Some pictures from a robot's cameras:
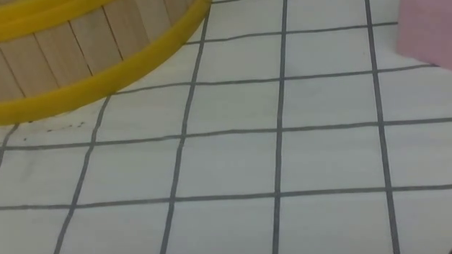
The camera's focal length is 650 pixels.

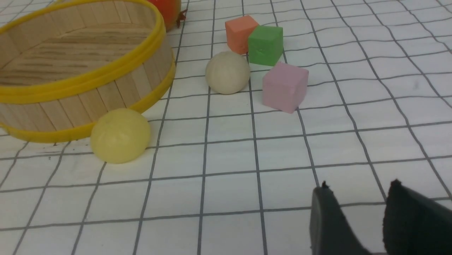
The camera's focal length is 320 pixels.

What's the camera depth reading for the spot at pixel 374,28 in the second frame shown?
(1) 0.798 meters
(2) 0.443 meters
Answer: (2)
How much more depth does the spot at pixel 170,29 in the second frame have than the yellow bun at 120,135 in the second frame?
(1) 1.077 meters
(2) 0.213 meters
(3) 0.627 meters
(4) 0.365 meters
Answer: (2)
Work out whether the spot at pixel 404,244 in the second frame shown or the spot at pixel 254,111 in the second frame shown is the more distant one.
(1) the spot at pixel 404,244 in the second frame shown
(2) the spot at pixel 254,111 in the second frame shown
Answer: (2)
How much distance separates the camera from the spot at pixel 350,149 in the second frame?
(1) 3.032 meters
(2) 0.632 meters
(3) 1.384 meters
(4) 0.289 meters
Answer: (4)
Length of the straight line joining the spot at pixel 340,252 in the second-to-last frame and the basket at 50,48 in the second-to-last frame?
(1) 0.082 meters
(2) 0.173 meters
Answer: (2)
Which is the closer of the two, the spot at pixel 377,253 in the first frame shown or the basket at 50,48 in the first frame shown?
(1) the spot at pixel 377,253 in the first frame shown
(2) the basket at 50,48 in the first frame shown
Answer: (1)
